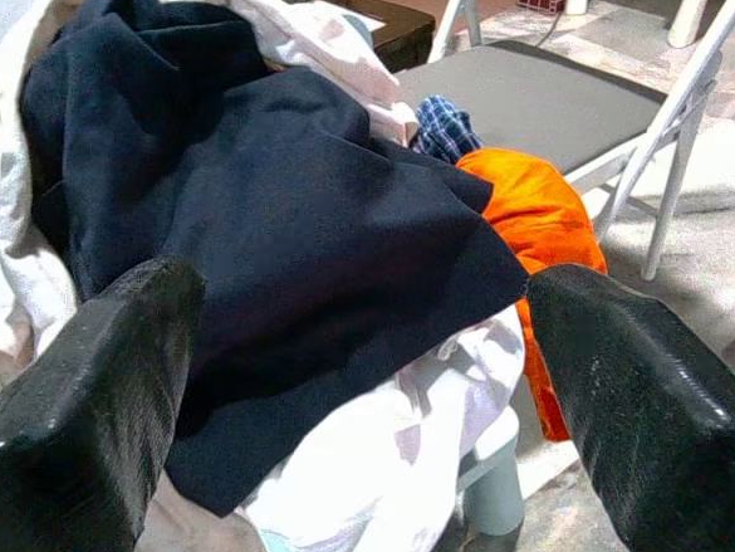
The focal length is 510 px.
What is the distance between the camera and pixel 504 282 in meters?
0.230

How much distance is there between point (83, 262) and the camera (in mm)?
219

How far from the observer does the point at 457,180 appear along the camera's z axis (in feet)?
0.877

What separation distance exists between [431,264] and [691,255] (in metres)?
1.036

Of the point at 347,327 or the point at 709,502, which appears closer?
the point at 709,502

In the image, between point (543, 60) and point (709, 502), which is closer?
point (709, 502)

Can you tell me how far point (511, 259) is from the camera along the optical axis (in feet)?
0.754

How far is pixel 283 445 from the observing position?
0.744ft

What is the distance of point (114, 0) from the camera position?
232mm

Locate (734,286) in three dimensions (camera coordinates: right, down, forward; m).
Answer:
(0.704, 0.019, 0.987)

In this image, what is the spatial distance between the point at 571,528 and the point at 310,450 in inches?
26.94

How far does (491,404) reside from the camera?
0.253 m

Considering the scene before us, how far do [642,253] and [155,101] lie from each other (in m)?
1.068

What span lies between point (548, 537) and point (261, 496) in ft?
2.191

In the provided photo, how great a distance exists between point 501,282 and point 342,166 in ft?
0.290

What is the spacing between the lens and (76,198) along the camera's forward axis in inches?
8.64

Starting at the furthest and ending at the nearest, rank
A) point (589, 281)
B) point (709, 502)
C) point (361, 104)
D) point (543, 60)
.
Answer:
point (543, 60)
point (361, 104)
point (589, 281)
point (709, 502)

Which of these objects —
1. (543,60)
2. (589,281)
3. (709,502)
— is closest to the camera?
(709,502)

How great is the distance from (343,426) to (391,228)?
3.49 inches

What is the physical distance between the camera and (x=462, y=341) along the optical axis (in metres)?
0.254

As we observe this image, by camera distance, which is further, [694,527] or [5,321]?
[5,321]

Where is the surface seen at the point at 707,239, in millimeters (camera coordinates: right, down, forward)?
(711, -76, 1072)

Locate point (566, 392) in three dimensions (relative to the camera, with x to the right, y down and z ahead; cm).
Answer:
(3.5, 2.1, 9.0)
